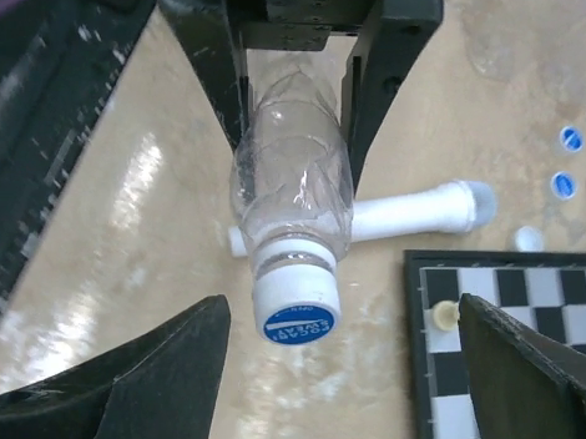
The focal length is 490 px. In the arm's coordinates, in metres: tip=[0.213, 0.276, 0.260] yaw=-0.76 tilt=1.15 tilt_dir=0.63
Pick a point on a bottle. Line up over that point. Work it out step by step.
Bottle: at (292, 193)
Spot straight below the gripper: (330, 311)
Error right in the image: about -0.008 m
Error up in the image: about 0.048 m
Image right, in the arm's axes = (cos(yaw), sin(yaw)) = (cos(-0.76), sin(-0.76)) = (0.725, -0.689)
Image up, in the arm's axes = (-sin(yaw), cos(yaw)) = (0.689, 0.725)
Move = error right * image right + error up * image up = -0.008 * (0.725, -0.689) + 0.048 * (0.689, 0.725) = (0.027, 0.040) m
Target = tip + move = (0.213, 0.276) + (0.027, 0.040) = (0.240, 0.316) m
Distance to move = sqrt(0.027^2 + 0.040^2) = 0.048 m
Lined up already (within 0.02 m)? 0.048 >= 0.02, so no
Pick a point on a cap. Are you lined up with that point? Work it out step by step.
Cap: at (294, 297)
Spot straight below the gripper: (330, 311)
Error right in the image: about -0.013 m
Error up in the image: about 0.005 m
Image right, in the arm's axes = (cos(yaw), sin(yaw)) = (cos(-0.76), sin(-0.76)) = (0.725, -0.689)
Image up, in the arm's axes = (-sin(yaw), cos(yaw)) = (0.689, 0.725)
Move = error right * image right + error up * image up = -0.013 * (0.725, -0.689) + 0.005 * (0.689, 0.725) = (-0.006, 0.013) m
Target = tip + move = (0.213, 0.276) + (-0.006, 0.013) = (0.207, 0.289) m
Distance to move = sqrt((-0.006)^2 + 0.013^2) = 0.014 m
Lined up (within 0.02 m)? 0.014 < 0.02, so yes
